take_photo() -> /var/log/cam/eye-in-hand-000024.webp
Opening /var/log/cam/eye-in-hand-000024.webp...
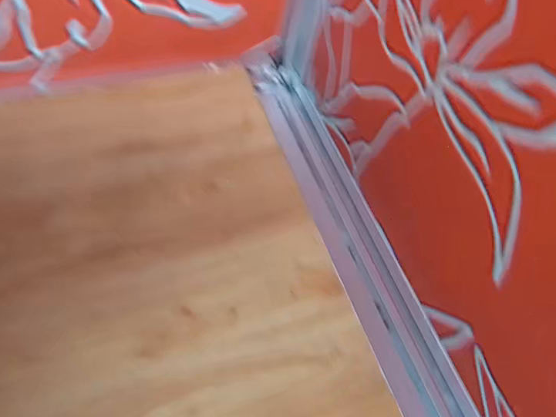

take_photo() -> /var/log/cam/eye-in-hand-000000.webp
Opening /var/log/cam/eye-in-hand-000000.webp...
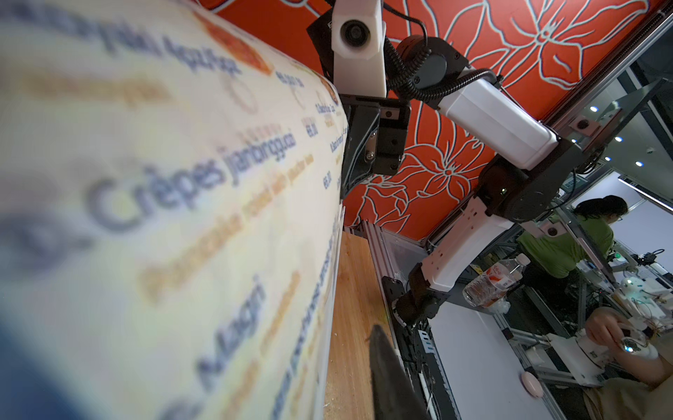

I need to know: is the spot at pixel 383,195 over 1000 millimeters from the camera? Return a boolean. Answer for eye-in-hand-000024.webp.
False
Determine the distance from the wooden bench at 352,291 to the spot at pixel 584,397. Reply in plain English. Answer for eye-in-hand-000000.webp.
The real-world distance between the wooden bench at 352,291 and the spot at pixel 584,397 is approximately 889 millimeters.
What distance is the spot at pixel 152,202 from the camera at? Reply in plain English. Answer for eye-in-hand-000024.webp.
The spot at pixel 152,202 appears at a camera distance of 487 millimeters.
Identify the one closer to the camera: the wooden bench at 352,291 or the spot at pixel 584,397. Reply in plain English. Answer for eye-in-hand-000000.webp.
Between the spot at pixel 584,397 and the wooden bench at 352,291, the nearer to the camera turns out to be the wooden bench at 352,291.
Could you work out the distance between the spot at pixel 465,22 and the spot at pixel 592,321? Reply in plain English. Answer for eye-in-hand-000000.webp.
The direct distance between the spot at pixel 465,22 and the spot at pixel 592,321 works out to 999 millimeters.
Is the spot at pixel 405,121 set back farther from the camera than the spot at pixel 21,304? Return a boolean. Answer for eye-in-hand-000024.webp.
True
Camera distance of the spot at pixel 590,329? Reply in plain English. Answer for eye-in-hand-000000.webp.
The depth at the spot at pixel 590,329 is 801 millimeters.
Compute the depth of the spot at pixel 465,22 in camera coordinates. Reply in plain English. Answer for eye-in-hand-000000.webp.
Relative to the camera, the spot at pixel 465,22 sits at a depth of 505 millimeters.
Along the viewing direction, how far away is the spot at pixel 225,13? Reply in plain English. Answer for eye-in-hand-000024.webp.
The depth of the spot at pixel 225,13 is 585 millimeters.
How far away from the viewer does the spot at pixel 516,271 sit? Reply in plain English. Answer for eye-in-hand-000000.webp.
From where the picture was taken, the spot at pixel 516,271 is about 741 millimeters away.
